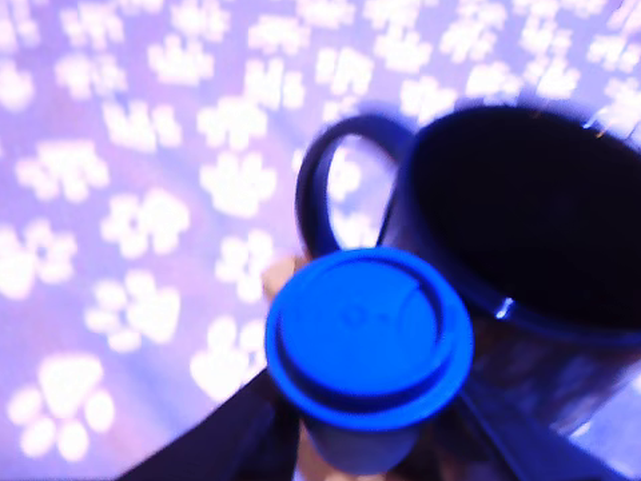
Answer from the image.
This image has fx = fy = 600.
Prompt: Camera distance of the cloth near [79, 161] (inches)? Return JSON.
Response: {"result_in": 10.2}

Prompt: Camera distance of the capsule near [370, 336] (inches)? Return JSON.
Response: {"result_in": 3.8}

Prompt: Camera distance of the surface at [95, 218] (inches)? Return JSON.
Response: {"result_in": 9.5}

